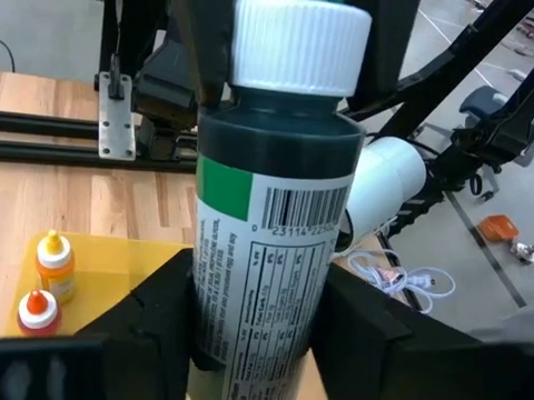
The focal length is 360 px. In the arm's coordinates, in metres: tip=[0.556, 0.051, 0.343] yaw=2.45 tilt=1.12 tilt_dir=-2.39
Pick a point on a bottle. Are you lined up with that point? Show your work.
Bottle: pixel (53, 257)
Spot straight below the gripper: (252, 266)
Offset right in the image: about -0.107 m
Offset up in the image: about 0.120 m
Image right, in the arm's axes = (cos(yaw), sin(yaw)) = (cos(2.45), sin(2.45)) = (-0.770, 0.638)
Image up, in the arm's axes = (-sin(yaw), cos(yaw)) = (-0.638, -0.770)
Move = offset right * image right + offset up * image up = -0.107 * (-0.770, 0.638) + 0.120 * (-0.638, -0.770) = (0.006, -0.161) m
Goal = tip + move = (0.556, 0.051) + (0.006, -0.161) = (0.562, -0.110) m
Distance to move = sqrt(0.006^2 + (-0.161)^2) = 0.161 m
Lined up (within 0.02 m)? 0.161 >= 0.02, so no
